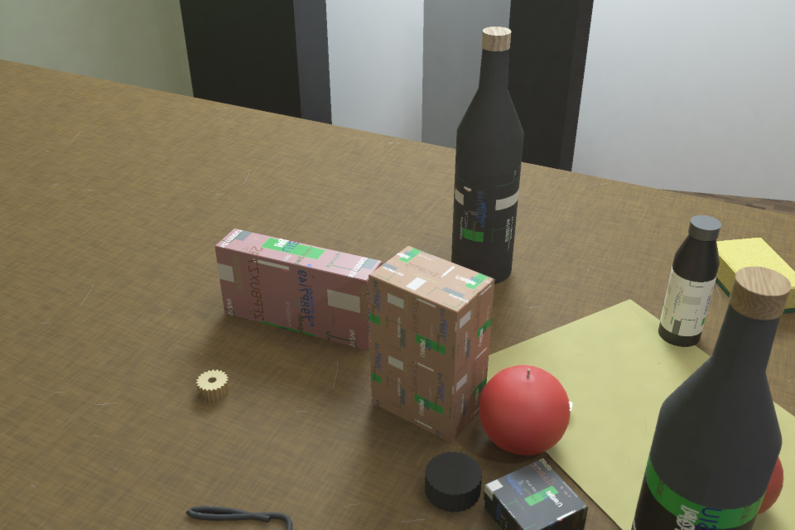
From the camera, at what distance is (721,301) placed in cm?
96.6

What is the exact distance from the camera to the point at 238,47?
2.633 metres

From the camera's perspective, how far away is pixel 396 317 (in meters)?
0.739

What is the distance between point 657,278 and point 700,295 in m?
0.154

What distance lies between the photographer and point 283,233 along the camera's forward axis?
1.095 meters

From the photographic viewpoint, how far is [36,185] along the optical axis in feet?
3.980

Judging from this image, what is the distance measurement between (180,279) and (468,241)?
1.173 ft

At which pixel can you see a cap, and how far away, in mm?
(453,481), 707 mm

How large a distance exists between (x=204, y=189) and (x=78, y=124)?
353mm

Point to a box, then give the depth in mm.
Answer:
[429, 340], 726 mm

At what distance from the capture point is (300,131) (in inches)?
54.05

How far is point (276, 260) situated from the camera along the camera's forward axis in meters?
0.872

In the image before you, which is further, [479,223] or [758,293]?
[479,223]

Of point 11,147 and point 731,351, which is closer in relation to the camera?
point 731,351

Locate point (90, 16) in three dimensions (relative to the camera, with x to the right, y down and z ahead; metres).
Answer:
(-1.192, -0.967, 3.164)

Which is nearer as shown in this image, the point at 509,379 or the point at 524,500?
the point at 524,500

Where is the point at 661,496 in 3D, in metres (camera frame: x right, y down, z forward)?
(0.176, 0.154, 0.543)

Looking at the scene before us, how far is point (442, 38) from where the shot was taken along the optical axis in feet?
8.492

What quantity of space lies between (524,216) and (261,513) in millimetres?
594
